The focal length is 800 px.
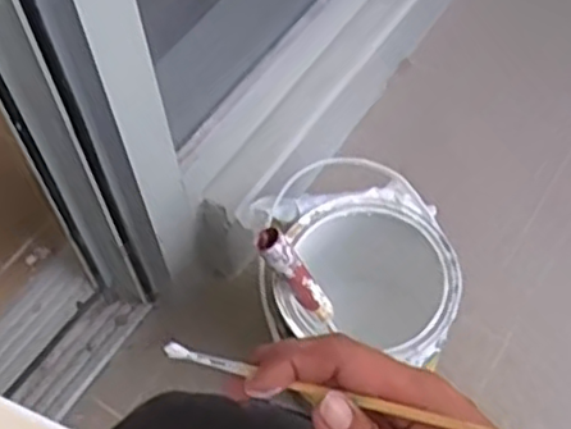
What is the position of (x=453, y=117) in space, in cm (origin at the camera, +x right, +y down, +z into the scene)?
(21.6, -12.5, 101.4)

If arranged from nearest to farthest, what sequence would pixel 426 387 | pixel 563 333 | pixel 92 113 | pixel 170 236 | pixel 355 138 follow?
pixel 426 387, pixel 92 113, pixel 170 236, pixel 563 333, pixel 355 138

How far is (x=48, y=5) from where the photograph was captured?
1.782ft

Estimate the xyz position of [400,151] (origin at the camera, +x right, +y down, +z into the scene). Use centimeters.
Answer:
(14.4, -7.9, 99.6)

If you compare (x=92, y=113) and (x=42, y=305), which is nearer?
(x=92, y=113)

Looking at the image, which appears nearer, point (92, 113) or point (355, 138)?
point (92, 113)

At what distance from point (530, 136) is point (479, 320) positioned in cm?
25.7

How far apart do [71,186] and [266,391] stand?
43.6 cm

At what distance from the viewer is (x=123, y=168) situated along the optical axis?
2.352ft

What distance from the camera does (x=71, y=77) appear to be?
1.984 feet

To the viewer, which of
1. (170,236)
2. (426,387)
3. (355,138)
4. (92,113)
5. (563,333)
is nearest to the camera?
(426,387)

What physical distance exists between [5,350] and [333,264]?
1.206 ft

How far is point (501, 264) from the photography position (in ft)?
3.039

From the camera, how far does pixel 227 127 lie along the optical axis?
2.732 ft

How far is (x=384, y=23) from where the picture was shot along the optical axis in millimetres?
998

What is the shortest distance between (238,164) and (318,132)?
10.11 inches

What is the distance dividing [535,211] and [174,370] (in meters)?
0.467

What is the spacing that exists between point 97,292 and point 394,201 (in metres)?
0.365

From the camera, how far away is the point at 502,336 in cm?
89.5

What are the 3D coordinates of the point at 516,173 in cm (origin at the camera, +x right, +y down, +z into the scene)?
(28.6, -5.1, 98.0)

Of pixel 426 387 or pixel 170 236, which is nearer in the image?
pixel 426 387

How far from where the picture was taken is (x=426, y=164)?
3.237ft

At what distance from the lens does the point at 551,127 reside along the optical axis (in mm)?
1006
